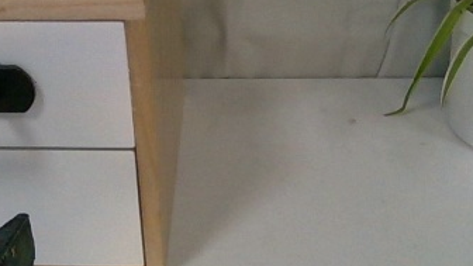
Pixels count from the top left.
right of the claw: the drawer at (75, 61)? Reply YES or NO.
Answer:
NO.
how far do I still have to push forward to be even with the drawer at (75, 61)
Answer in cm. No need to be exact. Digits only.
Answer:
19
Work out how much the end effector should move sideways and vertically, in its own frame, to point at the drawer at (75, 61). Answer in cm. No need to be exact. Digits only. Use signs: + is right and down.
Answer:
(-8, 6)
